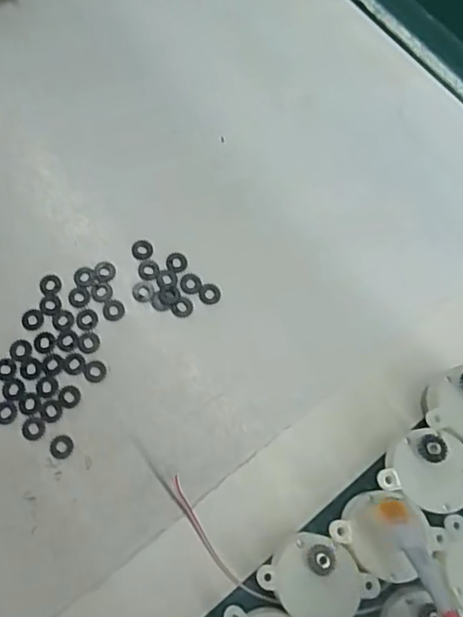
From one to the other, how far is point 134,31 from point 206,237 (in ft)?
0.444

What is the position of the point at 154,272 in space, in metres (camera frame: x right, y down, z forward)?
(-0.040, -0.019, 0.279)

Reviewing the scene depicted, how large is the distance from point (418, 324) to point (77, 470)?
17.7cm

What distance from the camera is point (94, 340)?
26.7 cm

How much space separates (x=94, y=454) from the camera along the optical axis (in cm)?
25.6

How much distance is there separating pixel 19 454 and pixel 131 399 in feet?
0.181

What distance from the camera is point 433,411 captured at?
26.1 cm

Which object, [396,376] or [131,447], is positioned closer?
[131,447]

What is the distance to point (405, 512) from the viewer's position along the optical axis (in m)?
0.232

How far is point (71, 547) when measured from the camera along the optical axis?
9.62 inches

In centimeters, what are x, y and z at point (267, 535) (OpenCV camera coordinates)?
(1.2, 9.6, 26.1)

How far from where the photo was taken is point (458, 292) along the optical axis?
0.995ft

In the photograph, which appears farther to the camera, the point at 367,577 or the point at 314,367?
the point at 314,367

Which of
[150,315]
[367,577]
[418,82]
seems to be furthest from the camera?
[418,82]

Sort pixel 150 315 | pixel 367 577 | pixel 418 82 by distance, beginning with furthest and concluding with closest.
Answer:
pixel 418 82 → pixel 150 315 → pixel 367 577

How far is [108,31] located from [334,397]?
0.238m

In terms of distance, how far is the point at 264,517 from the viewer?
0.263 meters

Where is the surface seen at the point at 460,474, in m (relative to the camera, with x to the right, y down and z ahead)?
(0.089, 0.064, 0.255)

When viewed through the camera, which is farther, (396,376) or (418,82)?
(418,82)

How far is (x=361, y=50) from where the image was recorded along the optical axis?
0.328 metres

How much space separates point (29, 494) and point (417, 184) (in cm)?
24.7

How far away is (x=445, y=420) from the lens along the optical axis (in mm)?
260

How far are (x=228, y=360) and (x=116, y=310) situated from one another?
5.9 centimetres
